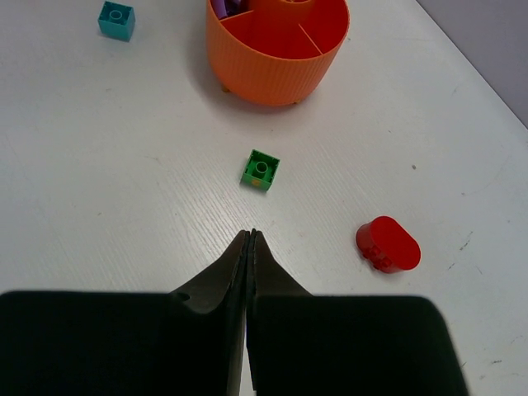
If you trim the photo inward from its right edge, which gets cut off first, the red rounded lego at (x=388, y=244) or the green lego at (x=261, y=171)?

the red rounded lego

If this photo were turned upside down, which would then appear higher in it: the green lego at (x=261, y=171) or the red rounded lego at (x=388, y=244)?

the red rounded lego

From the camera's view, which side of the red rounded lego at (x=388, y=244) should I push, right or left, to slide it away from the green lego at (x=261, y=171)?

left

